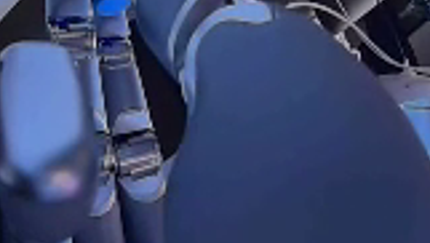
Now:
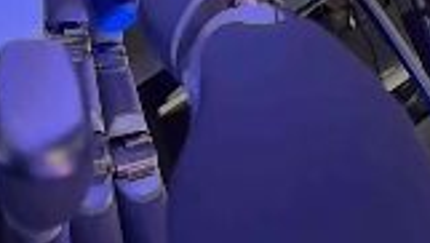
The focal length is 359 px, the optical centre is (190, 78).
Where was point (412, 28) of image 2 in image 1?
out of view
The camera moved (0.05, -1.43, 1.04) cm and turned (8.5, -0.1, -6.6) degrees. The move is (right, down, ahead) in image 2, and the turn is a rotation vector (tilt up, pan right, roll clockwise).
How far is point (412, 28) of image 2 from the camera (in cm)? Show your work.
In image 1: out of view, so can't triangulate
Depth ~ 64.7 cm
